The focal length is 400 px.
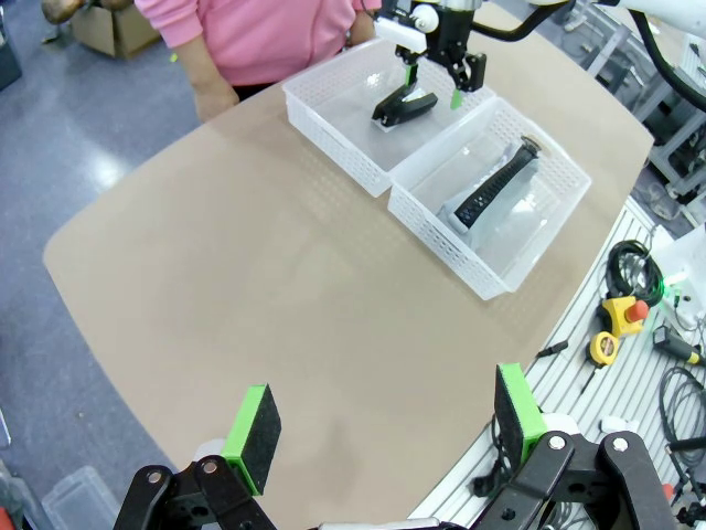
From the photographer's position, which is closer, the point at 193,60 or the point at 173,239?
the point at 173,239

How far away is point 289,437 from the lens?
433 millimetres

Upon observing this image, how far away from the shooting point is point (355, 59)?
23.79 inches

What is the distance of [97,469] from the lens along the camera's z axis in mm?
1076

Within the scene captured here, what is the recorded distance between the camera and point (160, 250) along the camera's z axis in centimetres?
49.0

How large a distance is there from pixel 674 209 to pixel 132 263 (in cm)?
295.3

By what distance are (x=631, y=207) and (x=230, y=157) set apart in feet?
3.112

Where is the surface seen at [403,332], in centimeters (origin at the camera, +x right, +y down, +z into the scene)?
(6.0, 7.7, 50.4)

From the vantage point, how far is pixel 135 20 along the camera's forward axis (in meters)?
1.604

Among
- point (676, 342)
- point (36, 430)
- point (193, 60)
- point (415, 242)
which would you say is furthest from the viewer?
point (36, 430)

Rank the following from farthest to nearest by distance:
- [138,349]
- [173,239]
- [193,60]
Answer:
[193,60]
[173,239]
[138,349]

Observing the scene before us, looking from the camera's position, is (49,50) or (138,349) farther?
(49,50)

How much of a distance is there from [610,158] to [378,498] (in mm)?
796

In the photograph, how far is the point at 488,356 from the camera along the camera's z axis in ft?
1.676

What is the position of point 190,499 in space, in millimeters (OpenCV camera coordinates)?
(-44, 61, 89)

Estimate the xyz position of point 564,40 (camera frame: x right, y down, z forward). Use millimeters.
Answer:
(1656, -1839, 2500)

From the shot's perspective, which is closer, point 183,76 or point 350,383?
point 350,383

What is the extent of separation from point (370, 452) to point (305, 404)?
3.77 inches

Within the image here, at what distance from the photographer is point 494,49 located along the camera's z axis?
0.792 m

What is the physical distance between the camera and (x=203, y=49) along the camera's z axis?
24.68 inches

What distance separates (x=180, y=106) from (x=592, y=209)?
1.799 meters

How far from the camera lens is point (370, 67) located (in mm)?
644

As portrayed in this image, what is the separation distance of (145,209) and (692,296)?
1117 mm
